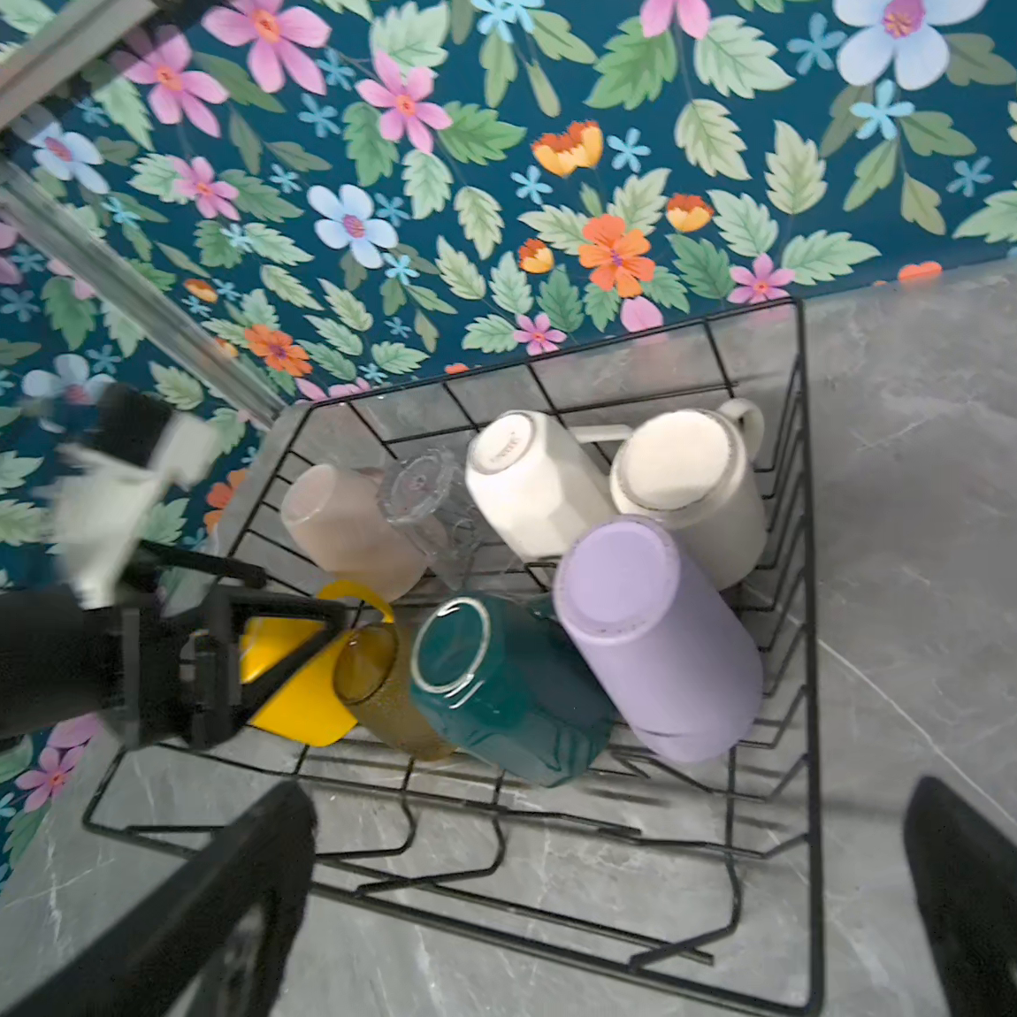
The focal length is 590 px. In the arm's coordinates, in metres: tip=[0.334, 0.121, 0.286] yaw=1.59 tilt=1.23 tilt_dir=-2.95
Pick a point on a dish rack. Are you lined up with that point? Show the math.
Dish rack: pixel (672, 893)
Spot straight below the gripper: (843, 963)
Gap right in the image ≈ -0.081 m
Gap up in the image ≈ 0.030 m
Image right, in the arm's axes = (cos(yaw), sin(yaw)) = (cos(1.59), sin(1.59)) = (-0.019, 1.000)
Image up, in the arm's axes = (-sin(yaw), cos(yaw)) = (-1.000, -0.019)
Move = gap right × image right + gap up × image up = -0.081 × (-0.019, 1.000) + 0.030 × (-1.000, -0.019) = (-0.028, -0.082) m
Target = tip + move = (0.334, 0.121) + (-0.028, -0.082) = (0.306, 0.039) m
Distance to move = √((-0.028)² + (-0.082)²) = 0.087 m
Lined up (within 0.02 m)? 0.087 ≥ 0.02, so no
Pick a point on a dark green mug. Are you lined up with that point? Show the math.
Dark green mug: pixel (507, 694)
Spot straight below the gripper: (843, 963)
Gap right in the image ≈ -0.119 m
Gap up in the image ≈ 0.093 m
Image right, in the arm's axes = (cos(yaw), sin(yaw)) = (cos(1.59), sin(1.59)) = (-0.019, 1.000)
Image up, in the arm's axes = (-sin(yaw), cos(yaw)) = (-1.000, -0.019)
Move = gap right × image right + gap up × image up = -0.119 × (-0.019, 1.000) + 0.093 × (-1.000, -0.019) = (-0.091, -0.121) m
Target = tip + move = (0.334, 0.121) + (-0.091, -0.121) = (0.243, 0.000) m
Distance to move = √((-0.091)² + (-0.121)²) = 0.151 m
Lined up (within 0.02 m)? 0.151 ≥ 0.02, so no
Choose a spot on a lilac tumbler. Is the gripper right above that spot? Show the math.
Lilac tumbler: pixel (666, 646)
Spot straight below the gripper: (843, 963)
Gap right in the image ≈ -0.030 m
Gap up in the image ≈ 0.095 m
Image right, in the arm's axes = (cos(yaw), sin(yaw)) = (cos(1.59), sin(1.59)) = (-0.019, 1.000)
Image up, in the arm's axes = (-sin(yaw), cos(yaw)) = (-1.000, -0.019)
Move = gap right × image right + gap up × image up = -0.030 × (-0.019, 1.000) + 0.095 × (-1.000, -0.019) = (-0.094, -0.032) m
Target = tip + move = (0.334, 0.121) + (-0.094, -0.032) = (0.240, 0.089) m
Distance to move = √((-0.094)² + (-0.032)²) = 0.099 m
Lined up (within 0.02 m)? 0.099 ≥ 0.02, so no
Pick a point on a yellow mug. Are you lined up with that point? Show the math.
Yellow mug: pixel (301, 713)
Spot straight below the gripper: (843, 963)
Gap right in the image ≈ -0.307 m
Gap up in the image ≈ 0.124 m
Image right, in the arm's axes = (cos(yaw), sin(yaw)) = (cos(1.59), sin(1.59)) = (-0.019, 1.000)
Image up, in the arm's axes = (-sin(yaw), cos(yaw)) = (-1.000, -0.019)
Move = gap right × image right + gap up × image up = -0.307 × (-0.019, 1.000) + 0.124 × (-1.000, -0.019) = (-0.118, -0.309) m
Target = tip + move = (0.334, 0.121) + (-0.118, -0.309) = (0.216, -0.188) m
Distance to move = √((-0.118)² + (-0.309)²) = 0.331 m
Lined up (within 0.02 m)? 0.331 ≥ 0.02, so no
